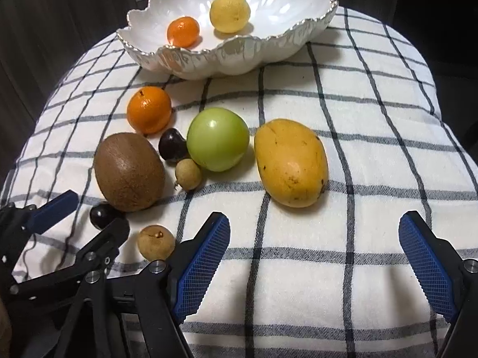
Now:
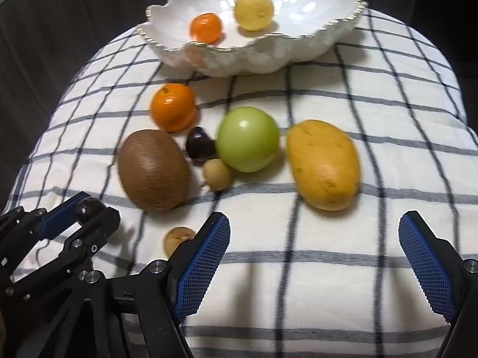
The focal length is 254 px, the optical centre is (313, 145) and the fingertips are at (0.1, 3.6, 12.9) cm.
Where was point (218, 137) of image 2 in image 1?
[188, 137]
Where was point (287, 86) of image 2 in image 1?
[260, 86]
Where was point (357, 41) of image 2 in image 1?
[332, 41]
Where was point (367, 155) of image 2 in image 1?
[336, 152]
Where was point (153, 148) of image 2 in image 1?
[128, 150]
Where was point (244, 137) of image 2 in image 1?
[213, 137]
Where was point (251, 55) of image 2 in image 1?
[221, 57]
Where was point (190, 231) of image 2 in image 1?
[163, 229]
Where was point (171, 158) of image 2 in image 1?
[145, 159]
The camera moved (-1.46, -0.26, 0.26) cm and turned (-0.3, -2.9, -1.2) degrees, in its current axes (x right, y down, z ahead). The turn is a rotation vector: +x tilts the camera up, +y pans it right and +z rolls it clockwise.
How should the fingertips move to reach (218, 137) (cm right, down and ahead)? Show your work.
In image 1: (188, 137)
Lens distortion: too large to triangulate
Depth ≈ 17.3 cm
Right of the camera ≈ -6.8 cm
Down from the camera ≈ -0.6 cm
Offset = (right, down, depth) - fingertips = (-6.8, -0.6, 17.3) - (0.1, 3.6, 12.9) = (-6.9, -4.2, 4.4) cm
Between the fingers? no
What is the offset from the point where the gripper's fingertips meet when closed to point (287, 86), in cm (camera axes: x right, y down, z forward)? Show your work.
In image 1: (260, 86)
Lens distortion: too large to triangulate
Depth ≈ 25.7 cm
Right of the camera ≈ -2.7 cm
Down from the camera ≈ -6.2 cm
Offset = (right, down, depth) - fingertips = (-2.7, -6.2, 25.7) - (0.1, 3.6, 12.9) = (-2.8, -9.8, 12.8) cm
Between the fingers? no
